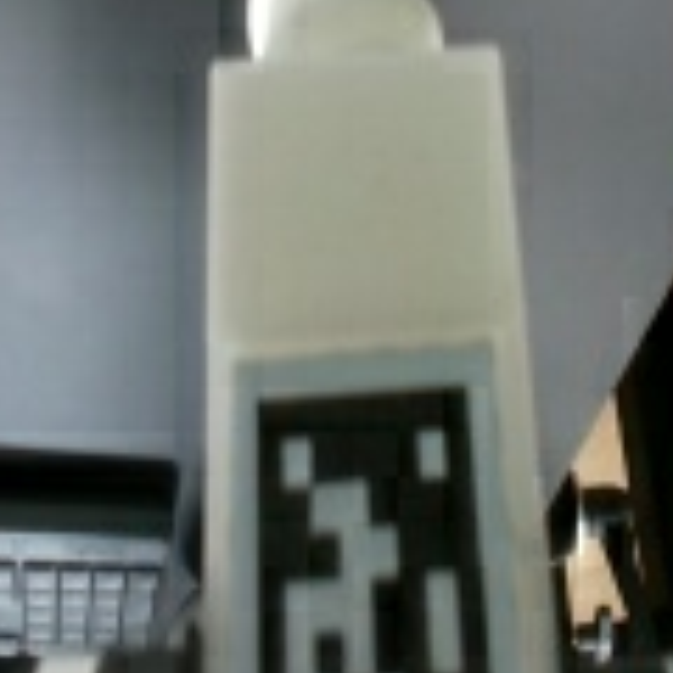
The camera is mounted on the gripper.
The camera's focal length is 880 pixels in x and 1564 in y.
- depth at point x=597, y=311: 427 mm
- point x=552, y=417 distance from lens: 482 mm
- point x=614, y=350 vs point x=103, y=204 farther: point x=614, y=350
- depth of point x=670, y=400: 875 mm
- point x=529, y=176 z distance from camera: 366 mm
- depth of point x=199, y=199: 357 mm
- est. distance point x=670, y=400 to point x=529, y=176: 570 mm
